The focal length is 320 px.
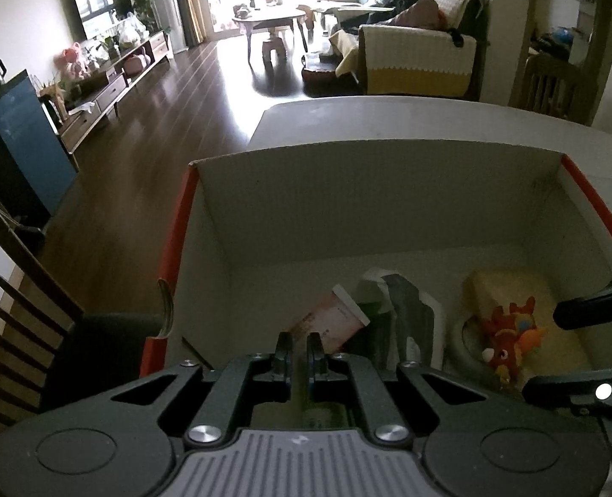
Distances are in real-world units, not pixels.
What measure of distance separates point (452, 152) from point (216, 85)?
281.7cm

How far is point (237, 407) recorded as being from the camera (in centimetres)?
7.1

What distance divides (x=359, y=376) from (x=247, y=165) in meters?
0.146

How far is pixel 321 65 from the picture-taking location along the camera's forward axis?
87.35 inches

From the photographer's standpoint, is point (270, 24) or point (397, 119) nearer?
point (397, 119)

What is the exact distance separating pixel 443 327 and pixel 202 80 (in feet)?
10.229

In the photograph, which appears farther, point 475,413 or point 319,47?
point 319,47

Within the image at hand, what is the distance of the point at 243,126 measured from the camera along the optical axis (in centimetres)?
192.8

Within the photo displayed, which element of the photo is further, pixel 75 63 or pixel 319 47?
pixel 319 47

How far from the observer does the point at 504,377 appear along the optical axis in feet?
0.452

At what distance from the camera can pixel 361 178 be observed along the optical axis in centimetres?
20.5

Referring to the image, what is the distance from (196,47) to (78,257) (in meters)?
3.759

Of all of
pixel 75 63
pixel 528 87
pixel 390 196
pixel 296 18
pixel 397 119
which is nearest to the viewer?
pixel 390 196

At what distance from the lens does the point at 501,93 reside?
1639 millimetres

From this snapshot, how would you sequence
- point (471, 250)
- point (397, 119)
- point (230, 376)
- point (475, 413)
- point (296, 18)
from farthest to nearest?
point (296, 18) > point (397, 119) > point (471, 250) > point (230, 376) > point (475, 413)

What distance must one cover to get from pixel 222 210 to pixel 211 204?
10mm

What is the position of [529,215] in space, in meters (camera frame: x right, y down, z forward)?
(0.198, -0.032, 0.231)

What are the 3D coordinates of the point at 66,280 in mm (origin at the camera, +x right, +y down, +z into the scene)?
(-1167, 138, 1225)

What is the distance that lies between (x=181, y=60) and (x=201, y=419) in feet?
14.071

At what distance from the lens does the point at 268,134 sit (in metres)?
0.401

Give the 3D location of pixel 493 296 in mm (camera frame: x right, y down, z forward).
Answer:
(126, 30, 185)

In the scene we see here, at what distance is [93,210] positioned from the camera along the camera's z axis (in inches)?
60.02

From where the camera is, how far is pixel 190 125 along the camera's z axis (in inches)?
79.23
